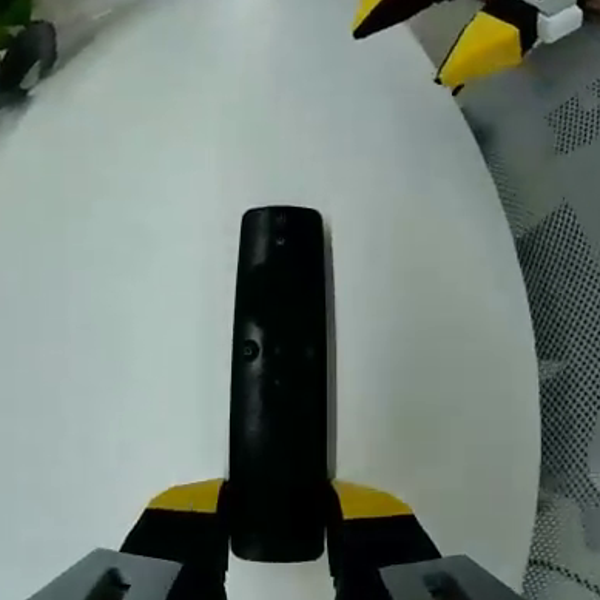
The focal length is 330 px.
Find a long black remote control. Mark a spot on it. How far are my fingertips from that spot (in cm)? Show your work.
Where the fingertips would meet: pixel (277, 445), depth ≈ 12.4 cm
Long black remote control: pixel (278, 400), depth ≈ 11.4 cm
Forward = object depth − fingertip depth = 11.4 − 12.4 = -1.0 cm
Right of the fingertips ≈ 0.1 cm
Down from the fingertips ≈ -2.2 cm
Straight-line distance = √(forward² + right² + down²) = √((-1.0)² + 0.1² + (-2.2)²) = 2.4 cm
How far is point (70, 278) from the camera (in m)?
0.156
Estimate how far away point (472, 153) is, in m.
0.171
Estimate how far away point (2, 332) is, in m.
0.149
